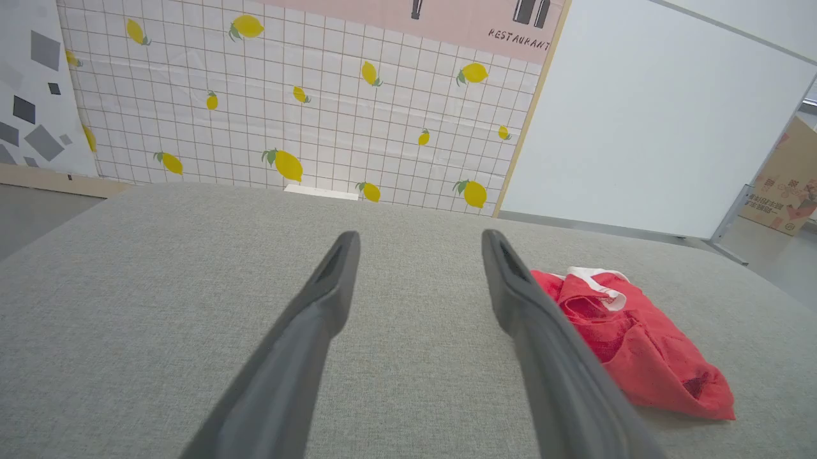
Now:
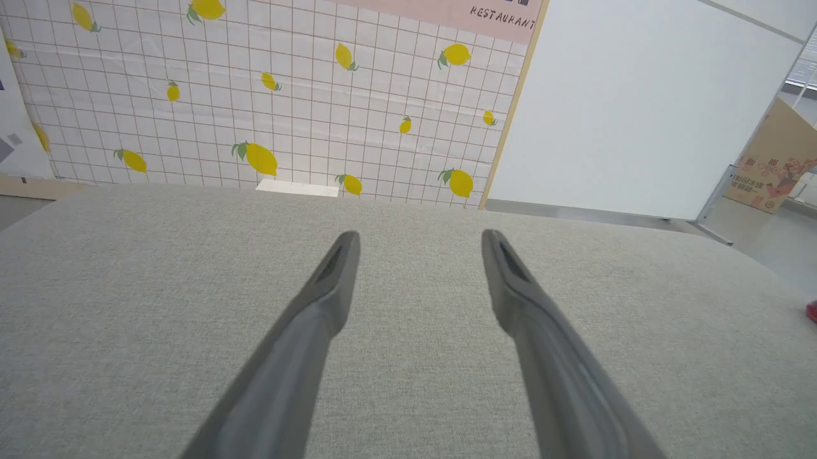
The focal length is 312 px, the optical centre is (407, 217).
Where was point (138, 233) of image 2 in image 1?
[194, 223]
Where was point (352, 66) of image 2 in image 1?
[376, 82]
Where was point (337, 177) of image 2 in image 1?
[357, 184]
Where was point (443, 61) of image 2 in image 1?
[461, 79]
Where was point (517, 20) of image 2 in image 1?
[532, 42]
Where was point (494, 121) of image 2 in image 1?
[508, 136]
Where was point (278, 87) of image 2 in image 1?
[308, 99]
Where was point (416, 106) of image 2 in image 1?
[434, 120]
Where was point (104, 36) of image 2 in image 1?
[153, 49]
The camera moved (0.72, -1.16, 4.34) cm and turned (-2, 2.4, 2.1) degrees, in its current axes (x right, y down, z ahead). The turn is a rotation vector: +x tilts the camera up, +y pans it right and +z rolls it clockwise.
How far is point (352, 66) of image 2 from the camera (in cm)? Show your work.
Match in image 1: (376, 82)
Lens distortion: small
Without the rotation = (376, 82) rotated by (2, -2.4, -2.1) degrees = (357, 70)
Disparity in x = 357 − 352 = 5 px, too small to triangulate
Estimated depth ≈ 77.7 cm
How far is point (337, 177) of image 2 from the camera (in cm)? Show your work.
Match in image 1: (357, 184)
Lens distortion: small
Without the rotation = (357, 184) rotated by (2, -2.4, -2.1) degrees = (342, 175)
Disparity in x = 342 − 337 = 5 px, too small to triangulate
Estimated depth ≈ 92.3 cm
